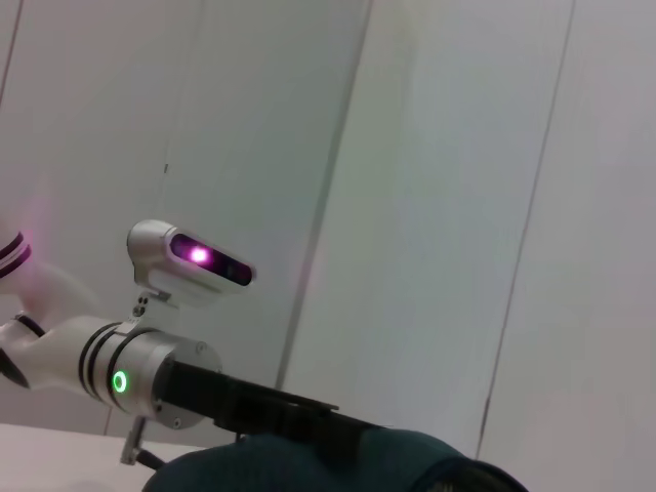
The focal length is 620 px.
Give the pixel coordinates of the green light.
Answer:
(119,382)

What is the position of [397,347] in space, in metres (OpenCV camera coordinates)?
(0.081, 0.129, 0.811)

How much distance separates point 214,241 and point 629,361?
0.79 m

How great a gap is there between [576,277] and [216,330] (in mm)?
744

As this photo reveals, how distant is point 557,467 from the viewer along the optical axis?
526 mm

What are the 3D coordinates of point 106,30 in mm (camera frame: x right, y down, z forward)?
(-381, -365, 1043)

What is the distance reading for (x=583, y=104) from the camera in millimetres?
583

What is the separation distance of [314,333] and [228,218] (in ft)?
0.86

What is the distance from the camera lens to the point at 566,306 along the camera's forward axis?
55.4 cm

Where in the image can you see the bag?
(256, 467)

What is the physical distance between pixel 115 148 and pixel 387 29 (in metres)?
0.51

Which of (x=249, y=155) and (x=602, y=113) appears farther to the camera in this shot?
(x=249, y=155)

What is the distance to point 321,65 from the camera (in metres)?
1.16

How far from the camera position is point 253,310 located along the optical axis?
1161mm

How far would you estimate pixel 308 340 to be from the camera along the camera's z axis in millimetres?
1106

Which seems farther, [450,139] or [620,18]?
[450,139]

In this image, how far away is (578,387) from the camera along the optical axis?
523 mm

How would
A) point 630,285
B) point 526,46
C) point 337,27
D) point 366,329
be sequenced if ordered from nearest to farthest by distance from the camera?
point 630,285, point 526,46, point 366,329, point 337,27

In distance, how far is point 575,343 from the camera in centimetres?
53.7
